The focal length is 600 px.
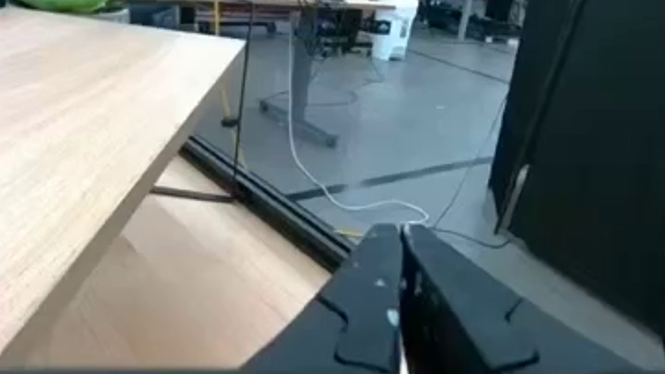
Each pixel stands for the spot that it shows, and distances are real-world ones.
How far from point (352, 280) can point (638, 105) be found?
220.4 cm

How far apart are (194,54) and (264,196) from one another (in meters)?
0.152

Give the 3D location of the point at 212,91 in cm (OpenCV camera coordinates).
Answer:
(-7.2, -5.8, 35.4)

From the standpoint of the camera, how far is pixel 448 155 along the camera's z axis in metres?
3.431

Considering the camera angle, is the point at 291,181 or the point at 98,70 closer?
the point at 98,70

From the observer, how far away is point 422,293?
8.4 centimetres

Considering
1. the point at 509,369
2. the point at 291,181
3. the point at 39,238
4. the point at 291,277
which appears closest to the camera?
the point at 509,369

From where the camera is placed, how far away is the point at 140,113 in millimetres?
290

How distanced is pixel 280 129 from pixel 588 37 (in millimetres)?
1793

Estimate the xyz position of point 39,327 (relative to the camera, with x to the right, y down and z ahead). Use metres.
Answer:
(-0.074, 0.035, 0.152)

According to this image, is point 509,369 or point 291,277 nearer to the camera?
point 509,369

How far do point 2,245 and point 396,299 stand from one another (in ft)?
0.455

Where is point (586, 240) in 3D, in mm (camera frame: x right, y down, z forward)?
(960, 200, 2246)

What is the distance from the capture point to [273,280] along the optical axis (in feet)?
1.427

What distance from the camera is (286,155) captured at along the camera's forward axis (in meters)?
3.091

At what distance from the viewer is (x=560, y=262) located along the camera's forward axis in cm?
236.1

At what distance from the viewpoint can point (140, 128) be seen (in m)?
0.271

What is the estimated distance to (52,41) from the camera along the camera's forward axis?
39.3 centimetres

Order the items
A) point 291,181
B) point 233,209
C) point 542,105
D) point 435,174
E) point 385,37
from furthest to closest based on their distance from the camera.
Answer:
1. point 385,37
2. point 435,174
3. point 291,181
4. point 542,105
5. point 233,209

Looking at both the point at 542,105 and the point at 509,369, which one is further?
the point at 542,105

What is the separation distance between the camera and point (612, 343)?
196.8 cm

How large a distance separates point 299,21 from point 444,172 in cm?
111.7

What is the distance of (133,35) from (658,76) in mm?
1941
